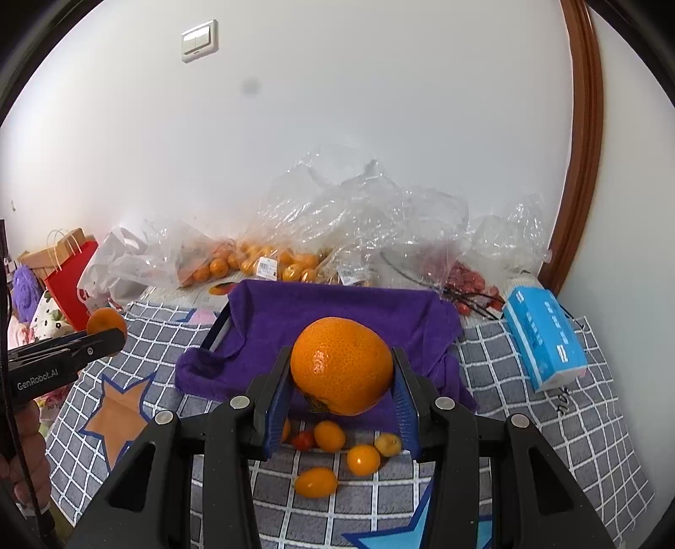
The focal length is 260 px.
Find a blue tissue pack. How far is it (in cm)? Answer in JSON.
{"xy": [554, 357], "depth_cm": 23.7}
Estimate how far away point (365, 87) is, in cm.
35.4
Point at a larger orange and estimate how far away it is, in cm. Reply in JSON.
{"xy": [341, 362], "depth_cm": 9.1}
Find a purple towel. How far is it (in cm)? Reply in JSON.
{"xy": [270, 313], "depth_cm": 40.8}
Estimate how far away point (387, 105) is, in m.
0.370
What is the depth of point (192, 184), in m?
0.485
